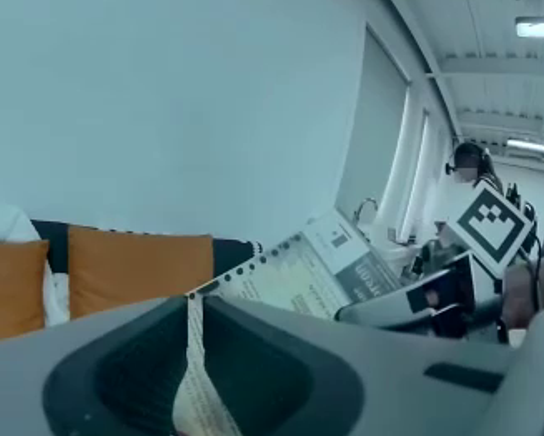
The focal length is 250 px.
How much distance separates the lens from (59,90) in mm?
518

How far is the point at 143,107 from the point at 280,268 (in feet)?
2.56

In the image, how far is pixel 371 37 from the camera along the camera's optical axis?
200.9 cm

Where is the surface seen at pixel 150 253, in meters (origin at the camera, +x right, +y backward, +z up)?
(-0.385, -0.756, -0.128)

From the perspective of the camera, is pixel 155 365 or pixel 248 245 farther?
pixel 248 245

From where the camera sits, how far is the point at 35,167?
1.750 feet

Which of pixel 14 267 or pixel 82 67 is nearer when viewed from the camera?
pixel 14 267

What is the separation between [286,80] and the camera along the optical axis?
1199 mm

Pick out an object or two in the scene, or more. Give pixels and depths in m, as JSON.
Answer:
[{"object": "book", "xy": [300, 272], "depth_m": 0.263}]

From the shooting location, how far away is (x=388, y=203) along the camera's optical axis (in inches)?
119.03

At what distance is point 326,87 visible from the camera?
144.5cm

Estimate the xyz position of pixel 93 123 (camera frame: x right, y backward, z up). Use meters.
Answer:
(-0.562, -0.632, 0.300)

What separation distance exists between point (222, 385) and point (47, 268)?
2.550 feet

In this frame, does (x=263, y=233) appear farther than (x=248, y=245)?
Yes

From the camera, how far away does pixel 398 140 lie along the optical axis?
2.90m

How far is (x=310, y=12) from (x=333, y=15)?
0.26 meters

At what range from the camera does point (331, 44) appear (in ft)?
4.60

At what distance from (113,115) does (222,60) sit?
0.52 m
